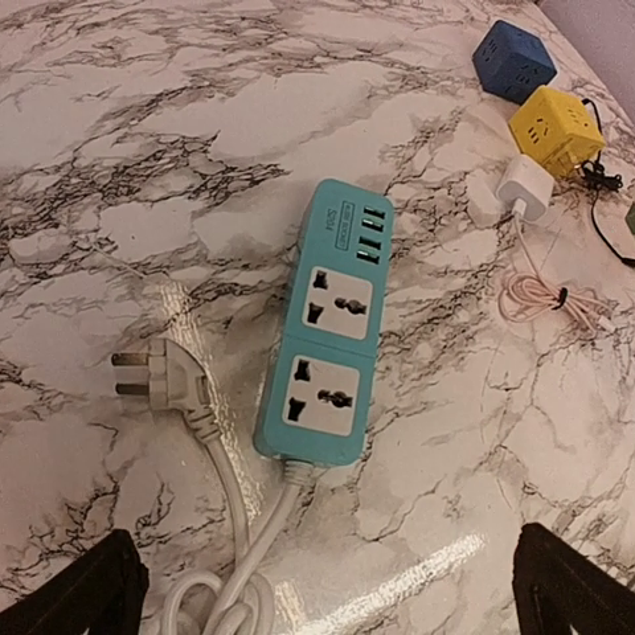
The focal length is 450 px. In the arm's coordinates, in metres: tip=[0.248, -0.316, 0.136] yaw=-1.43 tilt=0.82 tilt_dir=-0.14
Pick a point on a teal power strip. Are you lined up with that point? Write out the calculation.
Teal power strip: at (312, 417)
Where the gripper would land if it went straight down: (254, 518)
Error right in the picture ≈ 0.023 m
Error up in the picture ≈ 0.049 m
Picture right, in the arm's axes = (cos(yaw), sin(yaw)) = (cos(-1.43), sin(-1.43)) = (0.140, -0.990)
Picture up, in the arm's axes = (-sin(yaw), cos(yaw)) = (0.990, 0.140)
Move = error right * picture right + error up * picture up = 0.023 * (0.140, -0.990) + 0.049 * (0.990, 0.140) = (0.052, -0.016) m
Goal = tip + move = (0.248, -0.316) + (0.052, -0.016) = (0.300, -0.332) m
Distance to move = sqrt(0.052^2 + (-0.016)^2) = 0.054 m
Lined up (within 0.02 m)? 0.054 >= 0.02, so no
